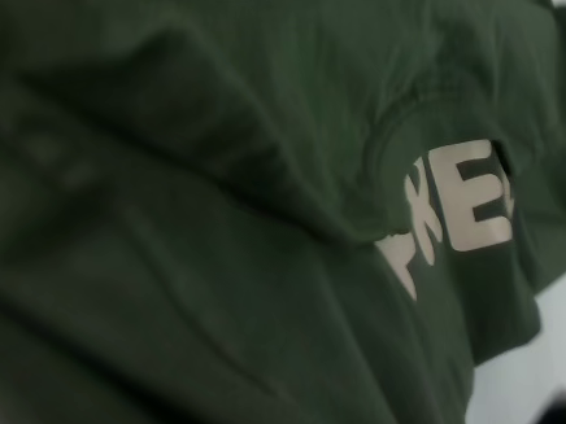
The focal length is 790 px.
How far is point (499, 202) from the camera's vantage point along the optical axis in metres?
0.42

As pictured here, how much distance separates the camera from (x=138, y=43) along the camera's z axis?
0.21 meters

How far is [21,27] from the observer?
0.608ft

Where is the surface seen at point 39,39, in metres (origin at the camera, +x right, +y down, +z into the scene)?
(-0.058, -0.041, 0.189)

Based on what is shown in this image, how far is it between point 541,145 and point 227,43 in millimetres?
279

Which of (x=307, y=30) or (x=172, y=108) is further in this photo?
(x=307, y=30)

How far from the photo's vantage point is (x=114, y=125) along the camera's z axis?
0.709ft

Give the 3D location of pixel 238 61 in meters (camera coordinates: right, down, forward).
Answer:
(-0.014, -0.049, 0.253)

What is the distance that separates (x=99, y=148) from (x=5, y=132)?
0.097 ft

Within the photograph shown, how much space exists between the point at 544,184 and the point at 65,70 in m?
0.39

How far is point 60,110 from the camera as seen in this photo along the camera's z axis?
199 millimetres

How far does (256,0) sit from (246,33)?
0.054ft

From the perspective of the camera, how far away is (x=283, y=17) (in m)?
0.28

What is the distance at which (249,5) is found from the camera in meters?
0.27

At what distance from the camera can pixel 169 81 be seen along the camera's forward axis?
0.726 ft

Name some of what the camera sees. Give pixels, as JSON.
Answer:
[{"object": "shirt", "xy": [208, 135]}]
